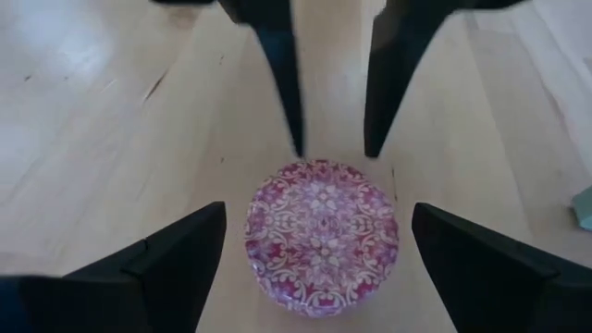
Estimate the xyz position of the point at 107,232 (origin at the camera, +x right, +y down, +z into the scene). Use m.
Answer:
(-0.095, 0.035, 0.152)

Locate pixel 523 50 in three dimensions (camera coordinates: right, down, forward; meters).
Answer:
(0.196, -0.098, 0.255)

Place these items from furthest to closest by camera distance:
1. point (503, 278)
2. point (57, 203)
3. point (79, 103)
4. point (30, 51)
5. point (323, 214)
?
point (30, 51)
point (79, 103)
point (57, 203)
point (323, 214)
point (503, 278)

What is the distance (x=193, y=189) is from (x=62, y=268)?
70 mm

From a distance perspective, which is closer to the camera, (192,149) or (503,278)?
(503,278)

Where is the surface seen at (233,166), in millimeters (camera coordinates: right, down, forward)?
(-36, 1, 177)

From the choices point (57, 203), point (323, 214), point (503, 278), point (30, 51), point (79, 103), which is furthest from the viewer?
point (30, 51)

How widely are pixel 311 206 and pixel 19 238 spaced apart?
0.148 m

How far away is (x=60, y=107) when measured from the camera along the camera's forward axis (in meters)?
0.197

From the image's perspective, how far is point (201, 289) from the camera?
0.086 metres

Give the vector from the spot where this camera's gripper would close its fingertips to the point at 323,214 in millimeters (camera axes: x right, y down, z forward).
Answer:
(0, 1, 7)

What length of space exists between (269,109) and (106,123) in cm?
10.5

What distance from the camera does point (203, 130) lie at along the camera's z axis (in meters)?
0.191

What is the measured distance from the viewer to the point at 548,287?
5.6cm

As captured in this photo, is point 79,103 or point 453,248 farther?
point 79,103

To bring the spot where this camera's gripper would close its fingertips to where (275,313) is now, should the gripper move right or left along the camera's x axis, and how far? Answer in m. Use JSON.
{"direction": "left", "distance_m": 0.019}

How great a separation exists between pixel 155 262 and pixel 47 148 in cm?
16.7

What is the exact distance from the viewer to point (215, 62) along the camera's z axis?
0.228 m

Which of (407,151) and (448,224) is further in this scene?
(407,151)

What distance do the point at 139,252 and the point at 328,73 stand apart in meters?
0.193

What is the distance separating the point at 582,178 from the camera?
184mm

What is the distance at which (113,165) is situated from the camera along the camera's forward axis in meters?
0.174

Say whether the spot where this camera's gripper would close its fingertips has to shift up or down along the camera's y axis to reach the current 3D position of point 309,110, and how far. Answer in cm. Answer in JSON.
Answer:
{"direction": "up", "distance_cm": 5.5}

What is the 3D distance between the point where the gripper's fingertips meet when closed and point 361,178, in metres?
0.027

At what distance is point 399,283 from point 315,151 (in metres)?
0.087

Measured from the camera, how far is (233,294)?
138mm

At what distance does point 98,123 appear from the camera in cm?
19.1
